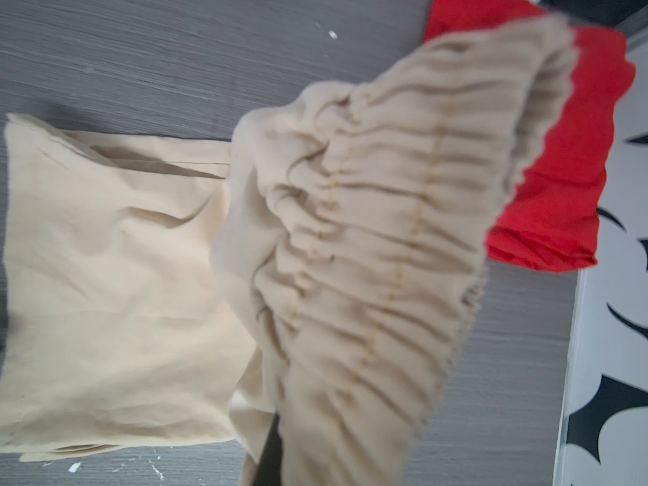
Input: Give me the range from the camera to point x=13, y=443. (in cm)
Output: About 28.3 cm.
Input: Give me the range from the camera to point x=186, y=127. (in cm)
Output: About 31.4 cm.
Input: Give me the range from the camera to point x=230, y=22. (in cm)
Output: About 32.4 cm.
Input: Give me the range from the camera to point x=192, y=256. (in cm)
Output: About 31.1 cm.
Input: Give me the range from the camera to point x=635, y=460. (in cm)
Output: About 35.7 cm.
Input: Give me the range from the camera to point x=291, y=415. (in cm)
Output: About 8.1 cm.
